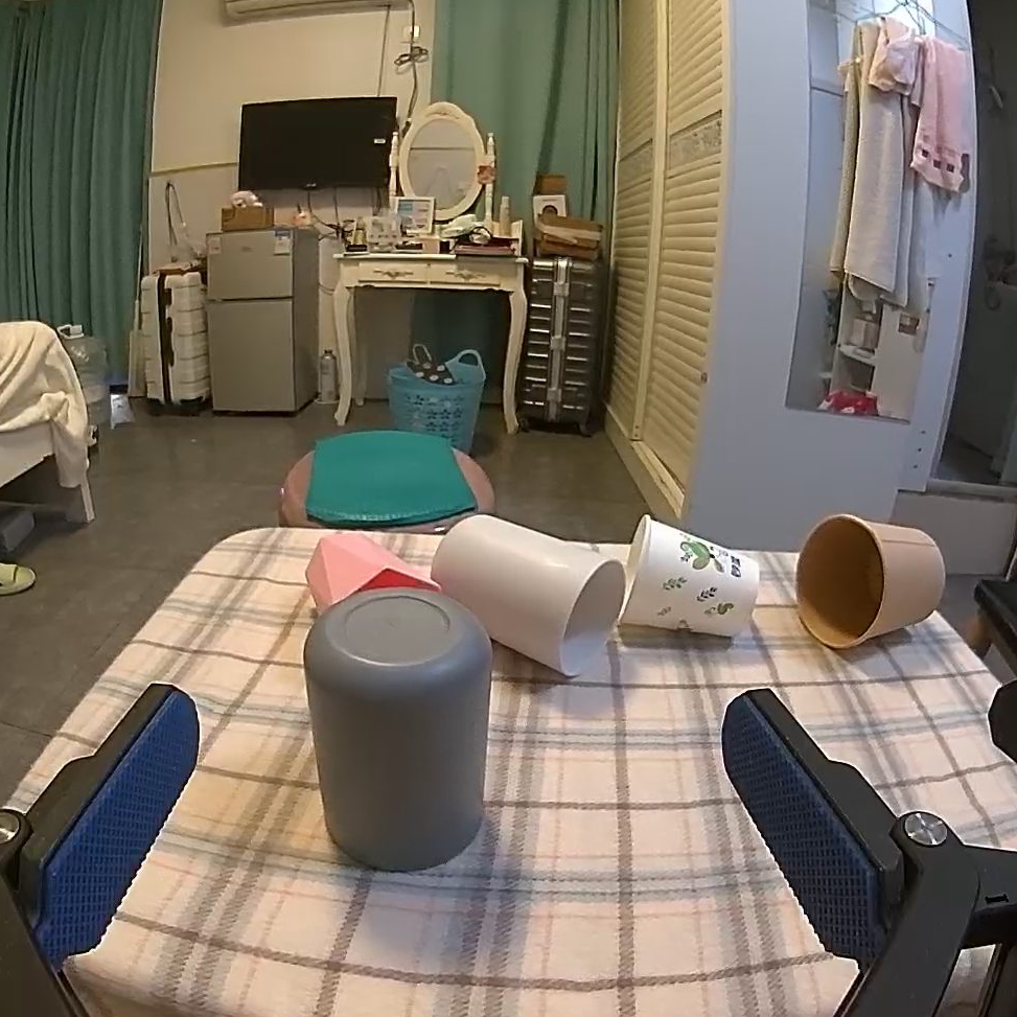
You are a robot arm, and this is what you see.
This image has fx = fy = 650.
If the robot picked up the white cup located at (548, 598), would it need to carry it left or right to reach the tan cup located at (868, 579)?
right
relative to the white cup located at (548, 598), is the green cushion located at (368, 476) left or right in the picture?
left
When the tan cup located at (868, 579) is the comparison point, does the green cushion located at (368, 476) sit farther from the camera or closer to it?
farther
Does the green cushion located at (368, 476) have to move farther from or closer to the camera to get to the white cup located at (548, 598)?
closer
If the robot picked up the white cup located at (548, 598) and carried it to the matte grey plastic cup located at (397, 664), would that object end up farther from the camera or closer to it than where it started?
closer
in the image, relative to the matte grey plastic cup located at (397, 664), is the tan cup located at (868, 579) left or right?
right
